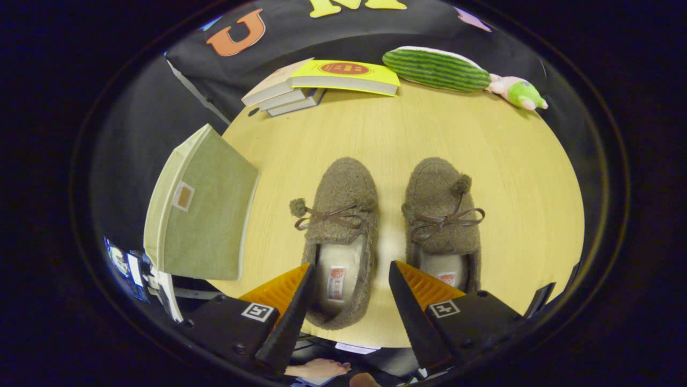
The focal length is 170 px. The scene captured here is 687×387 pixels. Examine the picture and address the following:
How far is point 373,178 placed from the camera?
0.866ft

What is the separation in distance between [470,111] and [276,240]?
527 mm

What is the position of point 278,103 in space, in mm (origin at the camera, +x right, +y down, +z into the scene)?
(-199, -302, 398)

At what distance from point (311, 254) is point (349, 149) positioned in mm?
225

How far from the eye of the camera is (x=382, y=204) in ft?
0.79

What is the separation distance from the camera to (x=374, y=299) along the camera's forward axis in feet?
0.60

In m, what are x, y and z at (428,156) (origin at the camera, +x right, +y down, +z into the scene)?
(0.131, -0.073, 0.256)

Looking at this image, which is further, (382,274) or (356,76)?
(356,76)

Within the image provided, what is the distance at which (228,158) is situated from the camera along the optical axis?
0.25 metres

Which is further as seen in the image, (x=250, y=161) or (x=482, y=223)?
(x=250, y=161)

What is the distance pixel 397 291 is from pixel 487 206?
0.20 metres

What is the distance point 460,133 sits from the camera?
263mm

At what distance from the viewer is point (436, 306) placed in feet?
0.20

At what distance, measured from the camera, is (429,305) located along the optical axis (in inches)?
2.56

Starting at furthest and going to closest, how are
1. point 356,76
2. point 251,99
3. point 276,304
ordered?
point 251,99 → point 356,76 → point 276,304

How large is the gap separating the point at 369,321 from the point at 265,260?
197 millimetres

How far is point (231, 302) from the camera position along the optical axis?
0.06m
